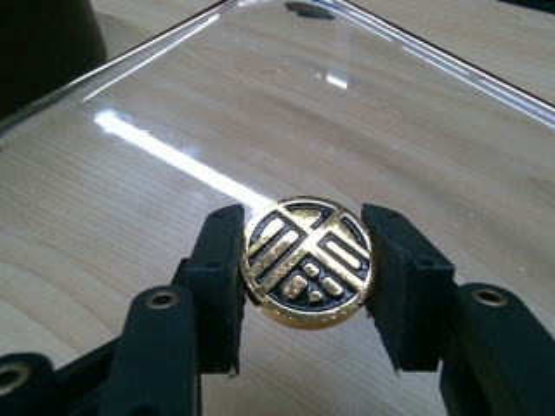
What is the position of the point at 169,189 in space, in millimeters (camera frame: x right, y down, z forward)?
(-52, -9, 181)

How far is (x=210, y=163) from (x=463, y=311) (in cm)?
14.9

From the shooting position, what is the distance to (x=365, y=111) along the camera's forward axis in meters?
0.22

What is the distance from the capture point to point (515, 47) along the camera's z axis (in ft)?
0.89

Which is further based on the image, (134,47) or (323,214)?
(134,47)

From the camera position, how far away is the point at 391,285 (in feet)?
0.27

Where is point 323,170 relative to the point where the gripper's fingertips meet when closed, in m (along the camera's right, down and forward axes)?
(0.017, -0.028, 0.081)

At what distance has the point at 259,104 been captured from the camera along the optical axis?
220mm

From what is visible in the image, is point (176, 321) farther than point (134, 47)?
No

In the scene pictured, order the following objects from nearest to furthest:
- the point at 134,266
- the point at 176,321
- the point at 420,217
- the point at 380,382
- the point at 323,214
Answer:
the point at 176,321 → the point at 323,214 → the point at 380,382 → the point at 134,266 → the point at 420,217

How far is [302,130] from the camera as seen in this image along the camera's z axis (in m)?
0.21

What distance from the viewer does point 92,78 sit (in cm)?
22.8

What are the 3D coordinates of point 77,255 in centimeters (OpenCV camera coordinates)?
(-8.5, 2.0, 15.8)

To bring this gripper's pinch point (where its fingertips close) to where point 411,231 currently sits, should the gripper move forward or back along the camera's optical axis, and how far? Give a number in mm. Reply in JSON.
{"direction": "back", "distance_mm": 25}

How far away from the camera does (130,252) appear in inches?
6.31

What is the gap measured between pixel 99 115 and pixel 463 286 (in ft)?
0.67

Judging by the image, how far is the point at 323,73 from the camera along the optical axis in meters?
0.24

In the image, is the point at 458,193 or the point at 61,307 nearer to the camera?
the point at 61,307

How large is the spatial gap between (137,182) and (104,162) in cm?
2.4

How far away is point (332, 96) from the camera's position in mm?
228

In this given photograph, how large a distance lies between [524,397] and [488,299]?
0.081 ft

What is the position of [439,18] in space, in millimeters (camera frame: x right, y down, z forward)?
(124, -146, 289)

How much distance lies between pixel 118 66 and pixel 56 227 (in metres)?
0.12

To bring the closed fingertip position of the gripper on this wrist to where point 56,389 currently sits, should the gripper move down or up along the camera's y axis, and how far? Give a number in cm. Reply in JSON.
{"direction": "down", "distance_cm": 1.9}

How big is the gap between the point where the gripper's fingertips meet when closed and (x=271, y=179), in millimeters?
79

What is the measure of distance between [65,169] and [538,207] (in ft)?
0.77

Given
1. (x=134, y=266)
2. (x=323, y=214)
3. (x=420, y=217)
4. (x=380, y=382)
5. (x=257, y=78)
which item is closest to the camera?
(x=323, y=214)
